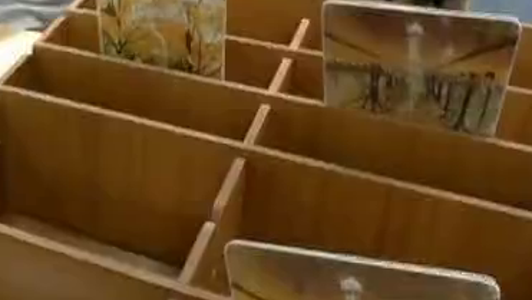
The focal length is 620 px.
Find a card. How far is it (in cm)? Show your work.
Location: (418, 61)
Opposite edges: (324, 56), (508, 77)
Apparent span = √((508 − 324)² + (77 − 56)²) = 185 px
True span ≈ 5.2 cm
Distance = focal length × true span / apparent span = 620 × 5.2 / 185 = 17.4 cm
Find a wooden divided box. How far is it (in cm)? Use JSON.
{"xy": [29, 276], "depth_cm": 17.3}
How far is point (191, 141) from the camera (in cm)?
19.4
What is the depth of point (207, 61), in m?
0.223
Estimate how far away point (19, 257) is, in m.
0.173
